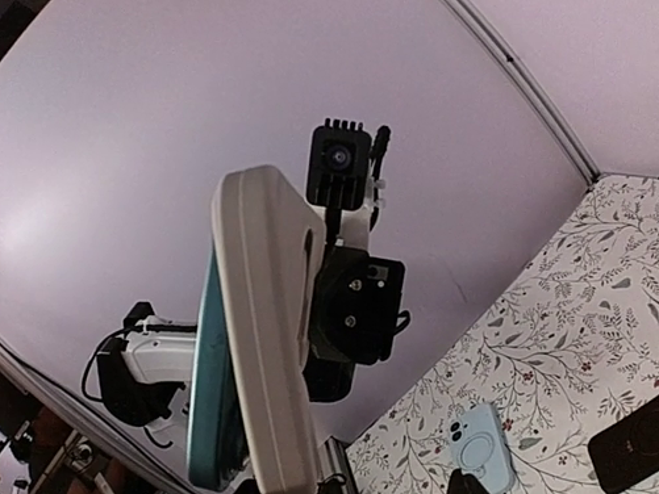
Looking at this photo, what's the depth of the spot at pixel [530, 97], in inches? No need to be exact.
29 inches
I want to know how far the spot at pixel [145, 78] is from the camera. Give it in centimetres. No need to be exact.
65 centimetres
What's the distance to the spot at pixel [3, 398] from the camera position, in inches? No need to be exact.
30 inches
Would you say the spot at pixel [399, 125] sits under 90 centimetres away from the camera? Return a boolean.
true
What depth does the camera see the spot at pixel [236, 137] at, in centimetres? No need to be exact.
69 centimetres
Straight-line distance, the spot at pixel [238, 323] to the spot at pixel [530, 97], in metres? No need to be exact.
0.82 metres
